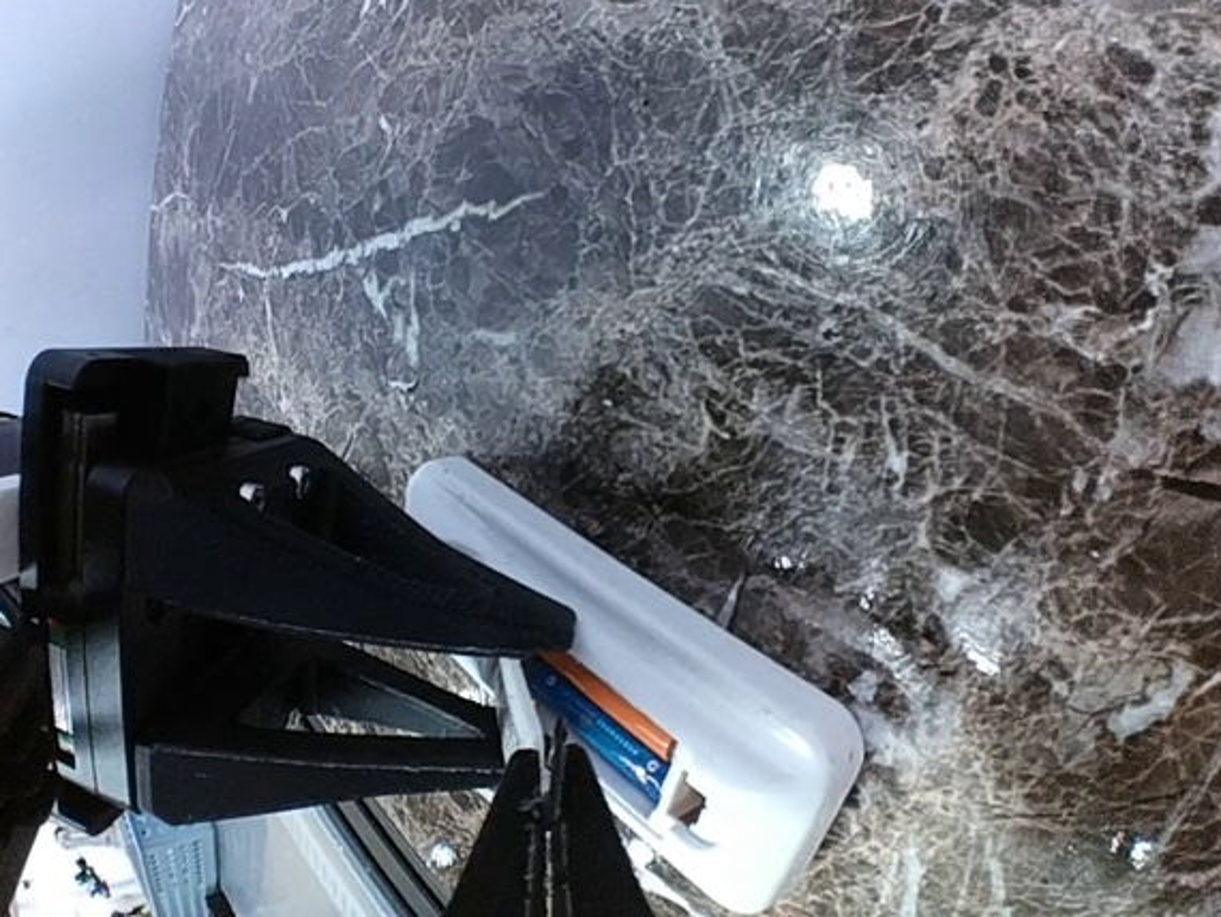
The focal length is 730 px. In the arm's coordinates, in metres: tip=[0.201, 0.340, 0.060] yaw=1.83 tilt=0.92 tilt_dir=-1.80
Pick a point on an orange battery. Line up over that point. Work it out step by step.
Orange battery: pixel (643, 729)
Spot straight below the gripper: (696, 704)
Error right in the picture ≈ -0.010 m
Error up in the picture ≈ -0.009 m
Picture right, in the arm's axes = (cos(yaw), sin(yaw)) = (cos(1.83), sin(1.83)) = (-0.256, 0.967)
Picture up, in the arm's axes = (-sin(yaw), cos(yaw)) = (-0.967, -0.256)
Move = error right × picture right + error up × picture up = -0.010 × (-0.256, 0.967) + (-0.009) × (-0.967, -0.256) = (0.011, -0.007) m
Goal = tip + move = (0.201, 0.340) + (0.011, -0.007) = (0.212, 0.333) m
Length of the move = √(0.011² + (-0.007)²) = 0.013 m
Lined up to begin with (within 0.02 m)? 0.013 < 0.02, so yes
